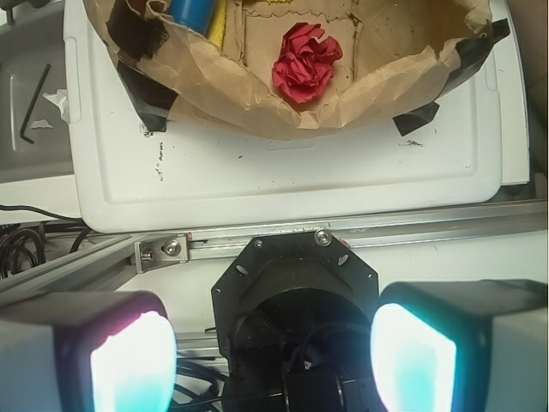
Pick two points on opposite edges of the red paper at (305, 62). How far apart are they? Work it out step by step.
True size ≈ 5.0 cm
Endpoints: (281, 51), (332, 75)
Size in the image = √((332 − 281)² + (75 − 51)²) = 56 px
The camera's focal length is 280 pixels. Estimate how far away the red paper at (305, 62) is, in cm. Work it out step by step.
Depth = focal length × true size / size in the image = 280 × 5.0 / 56 = 25.0 cm
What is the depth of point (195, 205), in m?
0.26
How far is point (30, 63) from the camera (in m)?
0.27
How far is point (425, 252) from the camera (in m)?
0.27
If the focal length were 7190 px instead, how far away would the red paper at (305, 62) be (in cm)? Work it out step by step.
Depth = focal length × true size / size in the image = 7190 × 5.0 / 56 = 642.0 cm
